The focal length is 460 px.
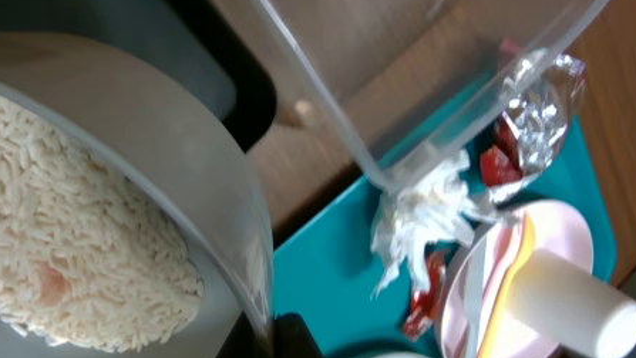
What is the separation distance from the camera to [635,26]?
454 mm

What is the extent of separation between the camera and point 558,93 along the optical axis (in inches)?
14.77

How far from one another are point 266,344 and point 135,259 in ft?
0.229

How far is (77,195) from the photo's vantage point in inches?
4.67

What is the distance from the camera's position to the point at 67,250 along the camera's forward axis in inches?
4.90

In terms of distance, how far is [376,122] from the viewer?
343 millimetres

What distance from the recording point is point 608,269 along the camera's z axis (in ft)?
1.681

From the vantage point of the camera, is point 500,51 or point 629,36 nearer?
point 500,51

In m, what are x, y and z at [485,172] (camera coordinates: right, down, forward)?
(0.127, -0.005, 0.370)

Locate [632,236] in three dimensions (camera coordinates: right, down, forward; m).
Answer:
(0.346, 0.063, 0.550)

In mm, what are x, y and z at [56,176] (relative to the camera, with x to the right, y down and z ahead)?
(-69, -1, 115)

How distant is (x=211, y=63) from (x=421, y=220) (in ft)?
0.579

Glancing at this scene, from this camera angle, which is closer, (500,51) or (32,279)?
(32,279)

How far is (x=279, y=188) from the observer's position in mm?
320

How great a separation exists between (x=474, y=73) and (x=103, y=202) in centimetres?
31.0

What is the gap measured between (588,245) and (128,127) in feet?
1.604

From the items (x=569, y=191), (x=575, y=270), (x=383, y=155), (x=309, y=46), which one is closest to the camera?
(x=309, y=46)

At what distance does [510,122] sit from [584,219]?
0.508 ft

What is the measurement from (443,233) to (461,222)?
15 millimetres

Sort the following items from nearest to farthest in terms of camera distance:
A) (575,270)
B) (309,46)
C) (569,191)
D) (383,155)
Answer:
(309,46)
(383,155)
(575,270)
(569,191)

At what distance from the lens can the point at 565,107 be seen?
1.233ft

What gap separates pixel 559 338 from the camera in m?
0.422

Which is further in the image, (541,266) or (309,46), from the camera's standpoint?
(541,266)
